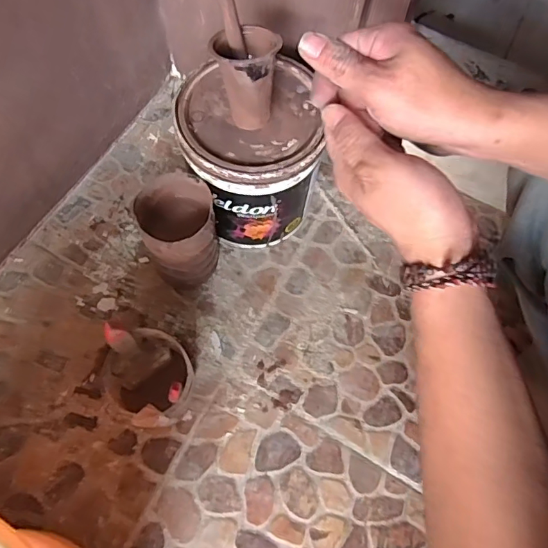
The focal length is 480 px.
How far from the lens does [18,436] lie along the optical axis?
58.9 centimetres

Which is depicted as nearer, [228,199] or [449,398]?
[449,398]

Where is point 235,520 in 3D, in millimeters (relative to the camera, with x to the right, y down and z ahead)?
(-43, 258, 572)

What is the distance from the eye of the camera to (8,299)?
64.1 cm

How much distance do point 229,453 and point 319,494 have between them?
0.357ft

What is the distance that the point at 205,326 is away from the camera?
635 millimetres

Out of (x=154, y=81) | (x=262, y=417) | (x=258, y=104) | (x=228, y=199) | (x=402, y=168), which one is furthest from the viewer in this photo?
(x=154, y=81)

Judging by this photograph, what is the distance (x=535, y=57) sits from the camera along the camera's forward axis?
787mm

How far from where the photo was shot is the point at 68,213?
2.240ft

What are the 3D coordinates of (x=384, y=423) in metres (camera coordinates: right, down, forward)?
(0.130, 0.171, 0.614)

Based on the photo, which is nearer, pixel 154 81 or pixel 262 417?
pixel 262 417

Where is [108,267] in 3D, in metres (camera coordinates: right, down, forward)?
(-0.227, -0.012, 0.657)

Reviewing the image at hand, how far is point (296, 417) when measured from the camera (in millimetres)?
609

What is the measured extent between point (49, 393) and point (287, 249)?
346 mm

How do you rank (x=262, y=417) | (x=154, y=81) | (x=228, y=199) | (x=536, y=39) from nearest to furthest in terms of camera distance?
(x=228, y=199), (x=262, y=417), (x=154, y=81), (x=536, y=39)

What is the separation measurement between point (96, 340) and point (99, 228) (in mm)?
159

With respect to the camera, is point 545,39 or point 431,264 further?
point 545,39

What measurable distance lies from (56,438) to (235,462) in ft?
0.685

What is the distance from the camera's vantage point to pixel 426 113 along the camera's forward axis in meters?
0.265

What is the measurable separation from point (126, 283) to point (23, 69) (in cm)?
29.6

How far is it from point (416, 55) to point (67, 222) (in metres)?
0.568

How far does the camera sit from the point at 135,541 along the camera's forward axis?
561 millimetres

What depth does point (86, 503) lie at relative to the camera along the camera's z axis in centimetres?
56.9
